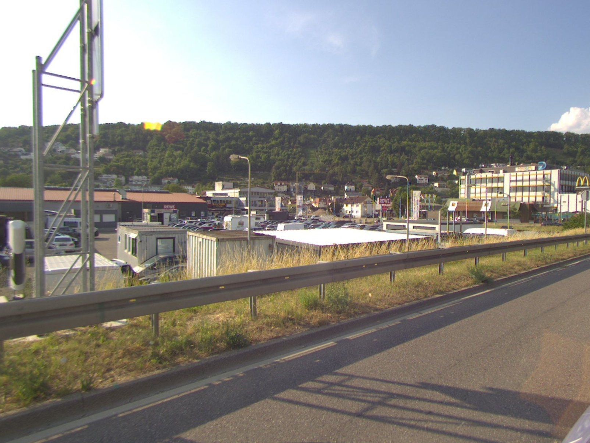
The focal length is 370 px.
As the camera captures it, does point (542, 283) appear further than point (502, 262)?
No

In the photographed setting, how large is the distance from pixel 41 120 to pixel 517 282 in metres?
9.36

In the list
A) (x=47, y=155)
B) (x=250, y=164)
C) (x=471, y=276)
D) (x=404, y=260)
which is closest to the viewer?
(x=47, y=155)

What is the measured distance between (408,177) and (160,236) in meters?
14.4

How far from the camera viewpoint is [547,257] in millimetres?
11820

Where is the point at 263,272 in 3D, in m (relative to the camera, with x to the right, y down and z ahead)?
(-0.63, 1.03, 7.67)

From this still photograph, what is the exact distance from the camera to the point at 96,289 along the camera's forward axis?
9.87 meters

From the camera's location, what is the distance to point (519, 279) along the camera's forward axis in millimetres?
8722

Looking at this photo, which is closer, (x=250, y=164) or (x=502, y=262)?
(x=502, y=262)

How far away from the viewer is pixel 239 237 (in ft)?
43.4

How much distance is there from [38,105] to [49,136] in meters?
0.44

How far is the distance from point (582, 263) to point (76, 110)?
14476 mm

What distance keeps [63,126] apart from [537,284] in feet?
31.0

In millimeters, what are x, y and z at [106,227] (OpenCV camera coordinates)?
(-30512, 886, 61044)

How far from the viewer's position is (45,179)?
4.28 m

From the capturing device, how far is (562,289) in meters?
7.41

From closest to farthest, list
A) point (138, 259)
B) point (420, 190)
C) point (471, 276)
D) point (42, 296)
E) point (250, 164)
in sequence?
1. point (471, 276)
2. point (42, 296)
3. point (250, 164)
4. point (138, 259)
5. point (420, 190)

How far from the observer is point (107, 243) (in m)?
39.7

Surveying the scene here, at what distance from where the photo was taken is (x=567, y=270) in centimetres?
1028

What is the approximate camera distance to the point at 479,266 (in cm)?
938

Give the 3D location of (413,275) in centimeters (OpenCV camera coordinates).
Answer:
(258, 113, 782)

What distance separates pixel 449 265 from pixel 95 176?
8274 millimetres
